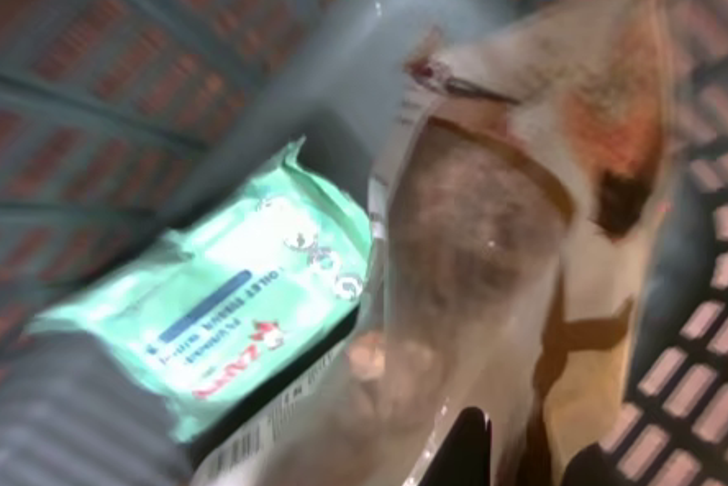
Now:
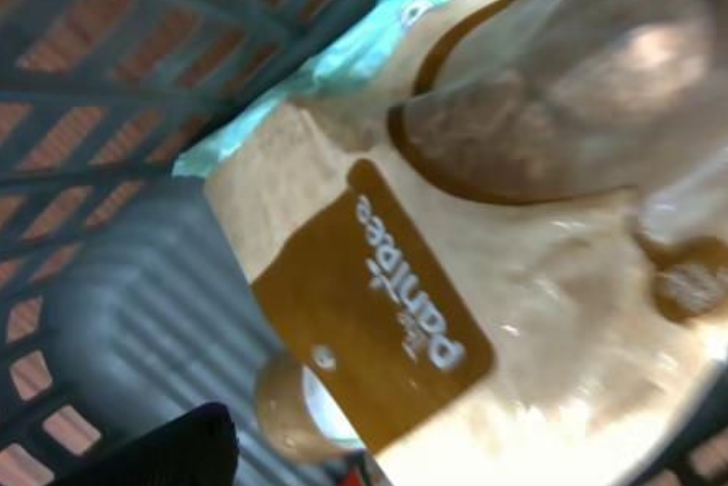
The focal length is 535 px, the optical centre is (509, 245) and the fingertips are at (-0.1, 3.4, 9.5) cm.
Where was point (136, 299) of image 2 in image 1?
[8, 480]
